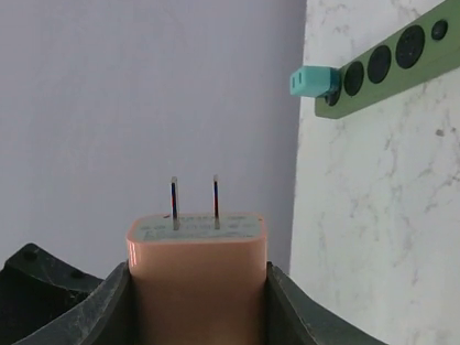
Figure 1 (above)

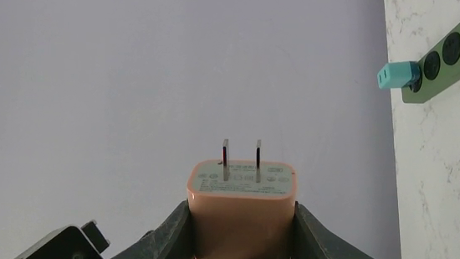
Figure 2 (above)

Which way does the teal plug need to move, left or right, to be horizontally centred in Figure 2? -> Left.
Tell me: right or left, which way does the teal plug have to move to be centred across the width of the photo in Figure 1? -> Left.
